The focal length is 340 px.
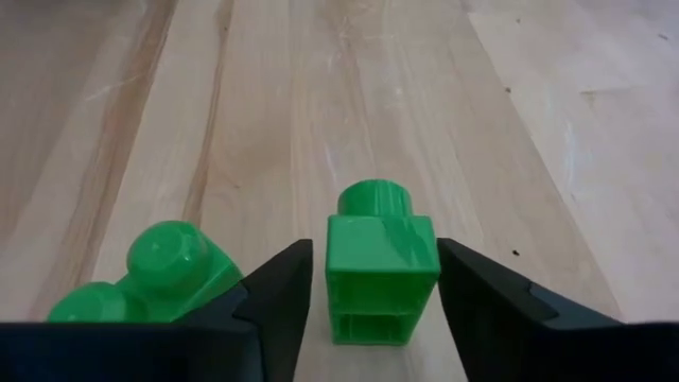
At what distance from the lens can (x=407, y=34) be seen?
0.845ft

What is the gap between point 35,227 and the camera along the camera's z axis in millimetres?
174

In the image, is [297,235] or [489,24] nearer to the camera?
[297,235]

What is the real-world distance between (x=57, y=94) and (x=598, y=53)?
37.4cm

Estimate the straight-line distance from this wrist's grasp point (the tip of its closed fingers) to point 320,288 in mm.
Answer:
55

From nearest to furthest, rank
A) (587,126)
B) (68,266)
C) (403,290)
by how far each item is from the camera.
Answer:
(403,290) → (68,266) → (587,126)

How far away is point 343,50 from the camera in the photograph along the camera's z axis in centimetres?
24.8

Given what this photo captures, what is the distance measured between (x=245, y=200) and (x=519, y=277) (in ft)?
0.451

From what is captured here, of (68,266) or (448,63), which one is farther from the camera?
(448,63)

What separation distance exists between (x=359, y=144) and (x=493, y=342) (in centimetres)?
14.2

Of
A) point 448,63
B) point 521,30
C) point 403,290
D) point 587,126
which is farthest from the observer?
point 521,30

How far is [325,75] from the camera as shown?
233 millimetres

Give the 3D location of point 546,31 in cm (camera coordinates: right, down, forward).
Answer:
(15.4, -12.2, 25.7)

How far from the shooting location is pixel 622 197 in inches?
6.97

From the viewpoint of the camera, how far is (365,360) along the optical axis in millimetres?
138

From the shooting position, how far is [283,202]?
0.179m

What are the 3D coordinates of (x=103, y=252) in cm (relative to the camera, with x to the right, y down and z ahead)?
(-11.6, 2.8, 16.6)

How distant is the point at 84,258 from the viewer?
6.45 inches

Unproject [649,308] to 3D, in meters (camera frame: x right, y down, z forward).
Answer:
(0.132, 0.049, 0.147)

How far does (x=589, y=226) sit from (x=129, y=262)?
0.203 metres

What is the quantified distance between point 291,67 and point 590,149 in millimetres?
193

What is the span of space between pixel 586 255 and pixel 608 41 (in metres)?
0.183

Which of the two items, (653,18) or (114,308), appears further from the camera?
(653,18)

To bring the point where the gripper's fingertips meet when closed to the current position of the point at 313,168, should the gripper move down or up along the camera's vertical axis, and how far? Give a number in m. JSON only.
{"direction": "up", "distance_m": 0.033}

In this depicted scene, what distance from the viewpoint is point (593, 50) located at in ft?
0.801

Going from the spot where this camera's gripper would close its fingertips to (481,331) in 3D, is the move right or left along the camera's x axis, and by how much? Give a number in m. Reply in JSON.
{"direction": "right", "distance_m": 0.021}

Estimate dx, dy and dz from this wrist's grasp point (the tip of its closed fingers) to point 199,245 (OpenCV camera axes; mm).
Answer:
(-65, 2, 23)
